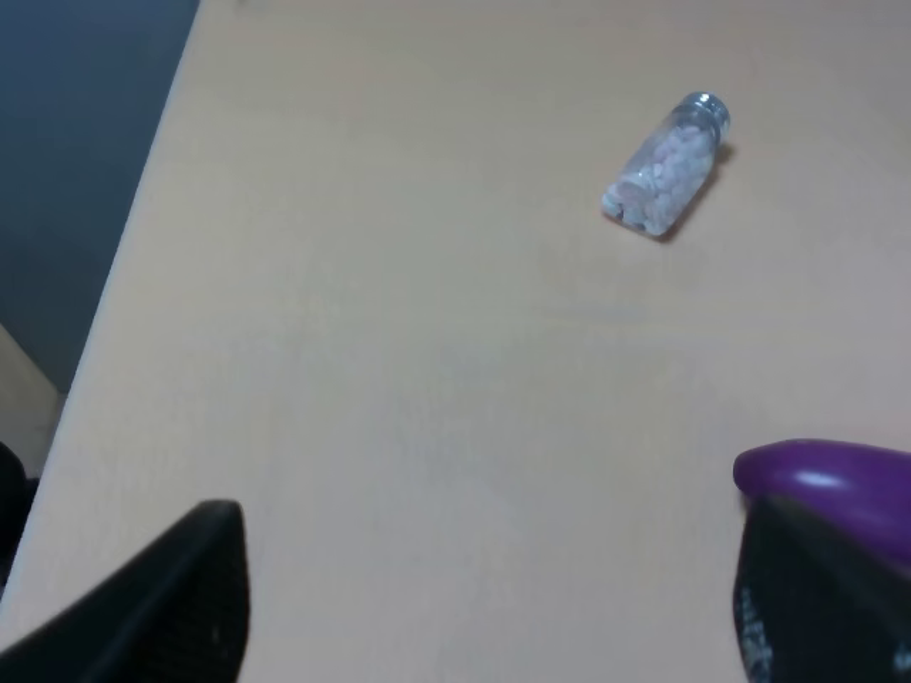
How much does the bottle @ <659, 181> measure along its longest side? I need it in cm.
Around 8.1 cm long.
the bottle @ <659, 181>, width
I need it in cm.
About 3.6 cm.
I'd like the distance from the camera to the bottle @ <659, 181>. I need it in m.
0.427 m, roughly.
